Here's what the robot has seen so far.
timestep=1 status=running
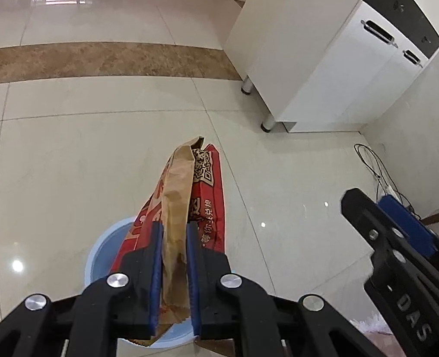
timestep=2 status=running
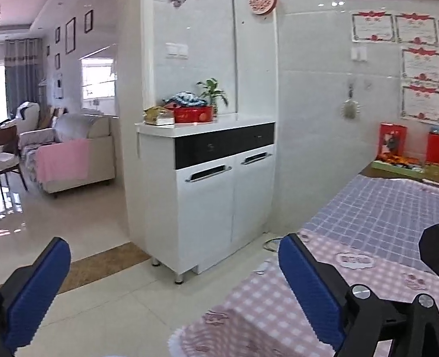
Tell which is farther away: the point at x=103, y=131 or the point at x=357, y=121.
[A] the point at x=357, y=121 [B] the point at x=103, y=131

[B]

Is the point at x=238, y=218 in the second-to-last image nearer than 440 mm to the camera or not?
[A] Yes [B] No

[B]

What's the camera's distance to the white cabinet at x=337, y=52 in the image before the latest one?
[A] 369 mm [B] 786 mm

[B]

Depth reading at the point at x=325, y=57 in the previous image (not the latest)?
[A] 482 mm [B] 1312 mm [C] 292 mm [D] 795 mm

[D]

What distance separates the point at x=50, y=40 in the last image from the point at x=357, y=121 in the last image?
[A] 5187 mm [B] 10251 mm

[A]

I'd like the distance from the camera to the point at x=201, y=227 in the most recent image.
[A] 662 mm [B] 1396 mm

[B]

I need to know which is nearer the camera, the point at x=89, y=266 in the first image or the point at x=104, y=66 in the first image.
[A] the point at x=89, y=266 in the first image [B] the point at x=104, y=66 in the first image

[A]

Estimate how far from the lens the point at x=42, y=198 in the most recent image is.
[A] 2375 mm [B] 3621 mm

[A]

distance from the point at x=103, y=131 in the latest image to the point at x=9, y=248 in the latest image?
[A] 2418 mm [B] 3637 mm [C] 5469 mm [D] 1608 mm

[D]

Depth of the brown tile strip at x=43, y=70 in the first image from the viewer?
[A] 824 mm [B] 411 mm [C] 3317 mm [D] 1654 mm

[A]

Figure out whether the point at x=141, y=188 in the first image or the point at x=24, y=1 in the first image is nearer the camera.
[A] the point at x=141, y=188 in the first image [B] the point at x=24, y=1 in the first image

[A]

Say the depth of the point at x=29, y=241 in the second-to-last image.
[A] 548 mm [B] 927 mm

[A]

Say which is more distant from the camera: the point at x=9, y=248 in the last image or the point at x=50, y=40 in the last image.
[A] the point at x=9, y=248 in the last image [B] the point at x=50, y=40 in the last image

[B]

